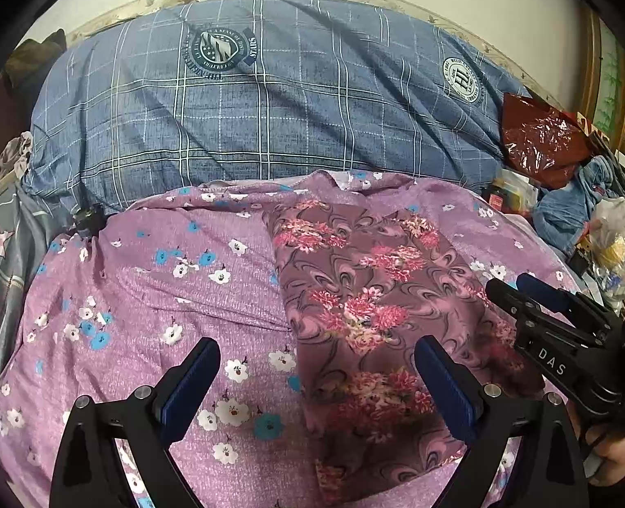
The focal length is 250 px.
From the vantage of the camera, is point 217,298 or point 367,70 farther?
point 367,70

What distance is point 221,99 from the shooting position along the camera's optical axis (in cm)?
38.5

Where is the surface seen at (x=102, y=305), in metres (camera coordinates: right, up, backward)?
(-0.244, -0.056, -0.215)

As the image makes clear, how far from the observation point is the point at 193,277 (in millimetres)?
265

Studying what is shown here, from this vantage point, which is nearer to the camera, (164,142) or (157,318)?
(157,318)

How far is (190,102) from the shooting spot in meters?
0.37

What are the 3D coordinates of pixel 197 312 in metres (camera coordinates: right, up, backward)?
(-0.118, -0.059, -0.237)

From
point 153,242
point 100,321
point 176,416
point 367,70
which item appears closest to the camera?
point 176,416

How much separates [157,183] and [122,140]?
0.12 meters

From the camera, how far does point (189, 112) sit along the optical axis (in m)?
0.38

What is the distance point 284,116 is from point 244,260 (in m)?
0.30

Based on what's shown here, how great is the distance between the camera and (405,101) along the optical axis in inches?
18.10

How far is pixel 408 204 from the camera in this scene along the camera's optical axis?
0.43 meters

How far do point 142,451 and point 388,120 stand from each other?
0.58 m

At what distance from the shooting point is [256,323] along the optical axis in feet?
0.77

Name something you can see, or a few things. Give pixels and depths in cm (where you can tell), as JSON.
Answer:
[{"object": "blue checked quilt", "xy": [253, 111], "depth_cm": 40.9}, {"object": "purple flowered cloth", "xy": [159, 283], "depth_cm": 25.3}, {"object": "dark red plastic bag", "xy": [539, 139]}, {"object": "grey sheet", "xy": [12, 233]}]

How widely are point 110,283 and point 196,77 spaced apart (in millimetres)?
382

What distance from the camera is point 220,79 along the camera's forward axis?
14.41 inches
